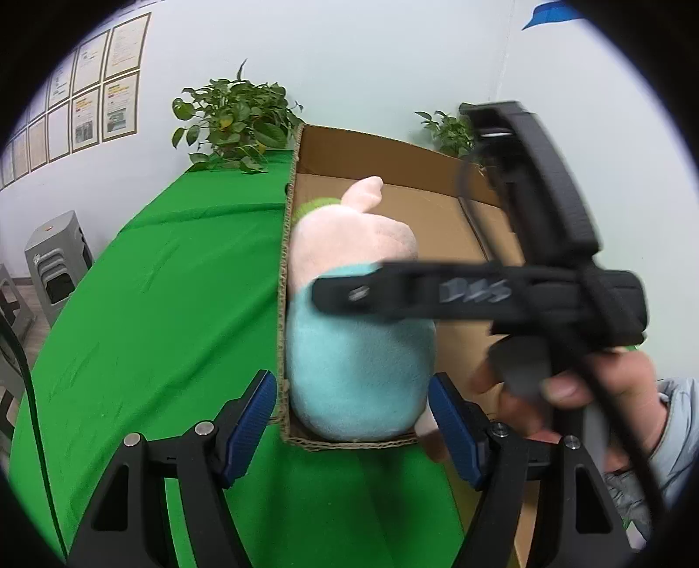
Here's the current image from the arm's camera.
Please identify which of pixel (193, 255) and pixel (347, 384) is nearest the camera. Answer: Pixel (347, 384).
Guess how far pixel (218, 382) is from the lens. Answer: Approx. 21.3 cm.
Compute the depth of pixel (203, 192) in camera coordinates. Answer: Approx. 50.6 cm.
